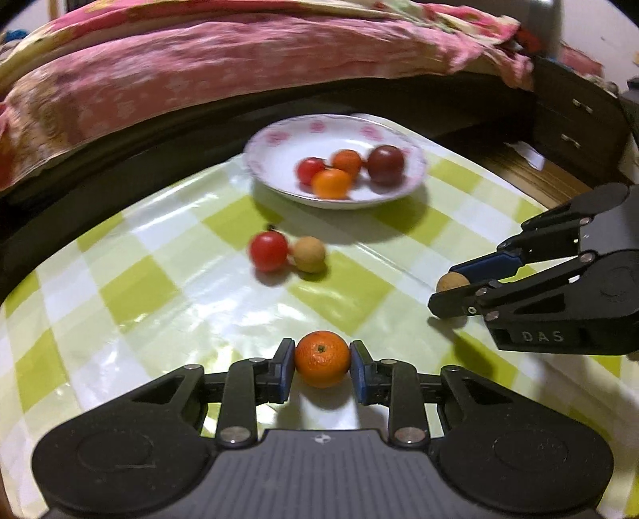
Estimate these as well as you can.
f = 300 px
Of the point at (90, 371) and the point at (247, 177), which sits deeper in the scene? point at (247, 177)
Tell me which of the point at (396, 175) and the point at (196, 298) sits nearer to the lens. point at (196, 298)
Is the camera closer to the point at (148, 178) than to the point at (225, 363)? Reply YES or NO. NO
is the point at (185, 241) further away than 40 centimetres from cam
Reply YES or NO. NO
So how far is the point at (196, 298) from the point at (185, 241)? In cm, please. 6.4
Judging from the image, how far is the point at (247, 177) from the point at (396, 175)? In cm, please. 15.1
